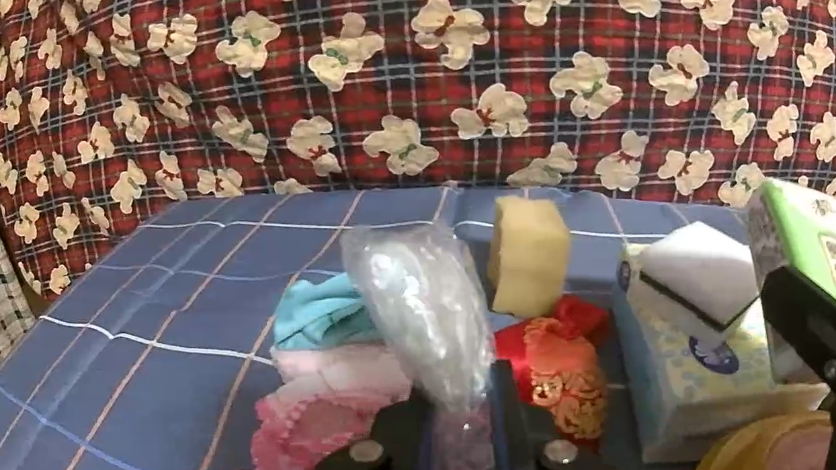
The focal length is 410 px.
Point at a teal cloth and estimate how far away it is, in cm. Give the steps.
Location: (328, 314)
Endpoints: (320, 283), (329, 348)
Apparent span = √((329 - 320)² + (348 - 283)²) = 66 px
Real span ≈ 3.2 cm
Depth = focal length · real span / apparent span = 410 · 3.2 / 66 = 19.9 cm
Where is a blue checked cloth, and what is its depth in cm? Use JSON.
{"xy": [123, 408], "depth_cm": 17.0}
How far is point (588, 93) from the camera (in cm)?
37.5
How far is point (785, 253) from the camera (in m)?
0.10
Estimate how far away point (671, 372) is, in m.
0.15
